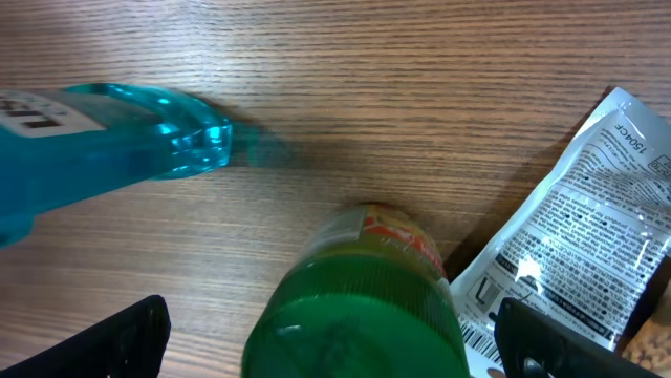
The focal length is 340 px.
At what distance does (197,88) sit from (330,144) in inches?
2.86

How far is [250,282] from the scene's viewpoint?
189 millimetres

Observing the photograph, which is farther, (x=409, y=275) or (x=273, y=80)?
(x=273, y=80)

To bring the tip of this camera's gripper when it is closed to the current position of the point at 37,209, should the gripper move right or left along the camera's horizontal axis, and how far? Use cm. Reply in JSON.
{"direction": "left", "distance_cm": 6.9}

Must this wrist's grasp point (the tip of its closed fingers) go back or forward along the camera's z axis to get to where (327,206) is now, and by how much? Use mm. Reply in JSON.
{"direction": "forward", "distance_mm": 75}

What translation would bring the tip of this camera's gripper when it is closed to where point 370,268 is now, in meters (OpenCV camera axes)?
(0.011, -0.012, 0.003)

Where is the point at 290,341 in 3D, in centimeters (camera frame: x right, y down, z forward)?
(-1.1, 4.1, 9.1)

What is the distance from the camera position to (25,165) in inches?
2.95

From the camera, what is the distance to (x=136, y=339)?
80 mm

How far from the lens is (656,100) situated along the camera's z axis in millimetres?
134

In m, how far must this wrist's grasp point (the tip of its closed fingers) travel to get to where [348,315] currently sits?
0.009

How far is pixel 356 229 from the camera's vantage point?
4.98 inches

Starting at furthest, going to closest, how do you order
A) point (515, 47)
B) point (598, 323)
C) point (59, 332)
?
point (59, 332), point (515, 47), point (598, 323)

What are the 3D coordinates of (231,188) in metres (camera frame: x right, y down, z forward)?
(-0.053, 0.000, 0.178)

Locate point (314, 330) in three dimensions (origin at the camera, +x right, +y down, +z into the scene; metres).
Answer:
(-0.005, 0.038, 0.090)

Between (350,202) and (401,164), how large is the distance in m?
0.030

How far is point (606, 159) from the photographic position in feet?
0.426

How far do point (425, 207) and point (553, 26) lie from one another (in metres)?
0.090

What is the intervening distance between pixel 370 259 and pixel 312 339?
0.028 meters

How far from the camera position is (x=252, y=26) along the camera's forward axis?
0.514ft

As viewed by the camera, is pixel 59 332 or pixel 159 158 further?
pixel 59 332

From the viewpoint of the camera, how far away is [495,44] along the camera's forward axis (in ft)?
0.459

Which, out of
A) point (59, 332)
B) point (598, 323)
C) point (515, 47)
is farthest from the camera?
point (59, 332)

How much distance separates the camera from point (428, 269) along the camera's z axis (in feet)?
0.365

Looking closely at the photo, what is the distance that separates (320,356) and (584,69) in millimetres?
147

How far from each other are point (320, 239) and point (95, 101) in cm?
9.4
